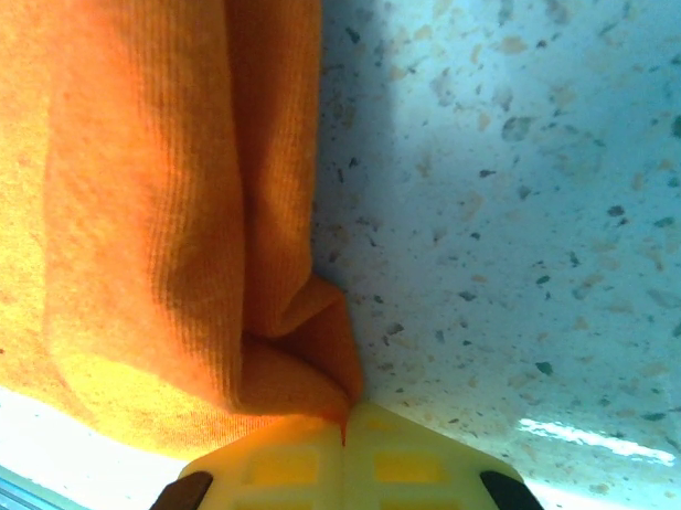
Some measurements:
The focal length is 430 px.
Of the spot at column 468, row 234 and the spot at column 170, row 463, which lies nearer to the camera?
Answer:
the spot at column 468, row 234
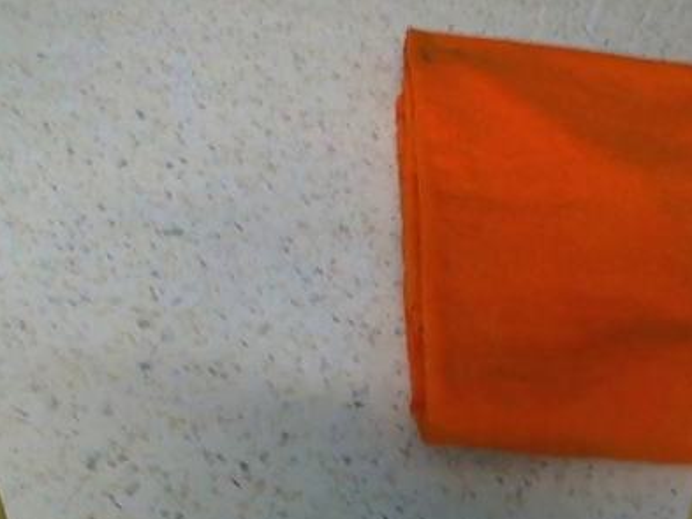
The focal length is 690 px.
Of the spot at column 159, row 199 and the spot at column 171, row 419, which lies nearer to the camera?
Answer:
the spot at column 171, row 419
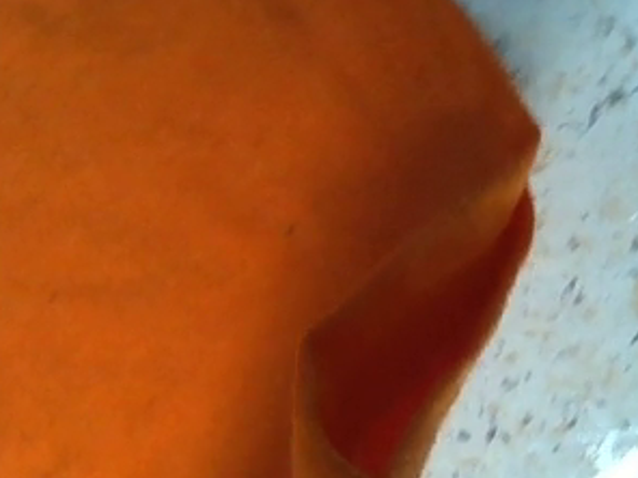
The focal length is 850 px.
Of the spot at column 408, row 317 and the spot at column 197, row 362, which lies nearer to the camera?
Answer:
the spot at column 408, row 317
